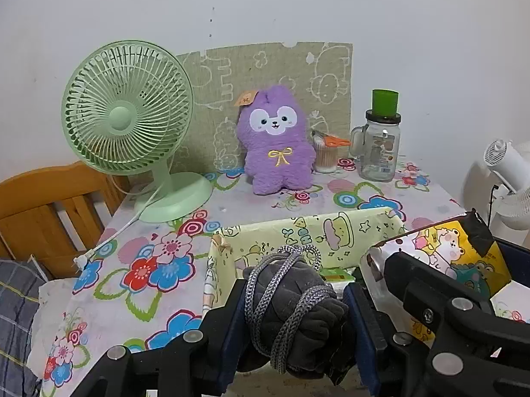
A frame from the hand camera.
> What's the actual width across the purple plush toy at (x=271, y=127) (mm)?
121 mm.
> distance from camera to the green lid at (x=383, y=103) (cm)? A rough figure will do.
45 cm.
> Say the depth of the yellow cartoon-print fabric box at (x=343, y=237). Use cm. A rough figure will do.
28 cm.
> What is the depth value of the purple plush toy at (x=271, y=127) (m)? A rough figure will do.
0.47 m.
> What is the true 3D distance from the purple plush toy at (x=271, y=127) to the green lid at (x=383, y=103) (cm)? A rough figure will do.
22 cm.
